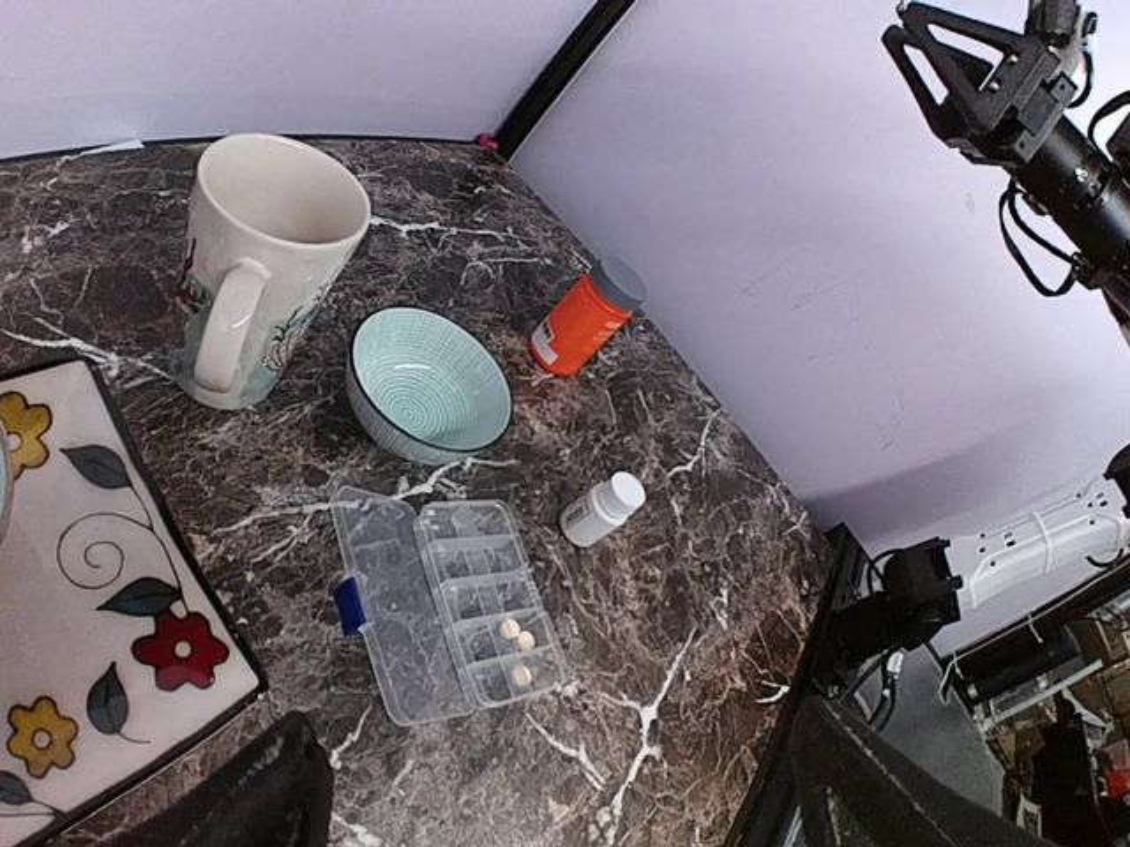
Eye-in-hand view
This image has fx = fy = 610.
### If this photo were flipped top-to-bottom, which side of the orange bottle near x=606, y=295 would the mug be on: left or right?
left

### On a centred gripper, which side is a bumper pad against the mug least needed, right or left?
right

